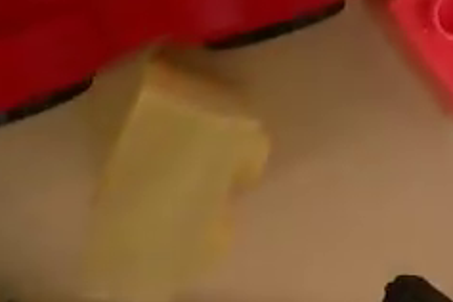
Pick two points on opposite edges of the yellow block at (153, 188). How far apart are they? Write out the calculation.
Actual size ~ 2.6 cm
Edges: (106, 169), (228, 218)
Size in the image = sqrt((228 - 106)**2 + (218 - 169)**2) = 131 px
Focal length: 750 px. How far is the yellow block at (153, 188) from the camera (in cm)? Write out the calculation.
Distance from the camera = focal length * actual size / size in the image = 750 * 2.6 / 131 = 14.9 cm
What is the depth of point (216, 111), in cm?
14.3
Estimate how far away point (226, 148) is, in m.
0.14
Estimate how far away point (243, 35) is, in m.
0.13
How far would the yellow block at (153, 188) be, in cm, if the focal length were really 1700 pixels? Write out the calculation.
Distance from the camera = focal length * actual size / size in the image = 1700 * 2.6 / 131 = 33.7 cm
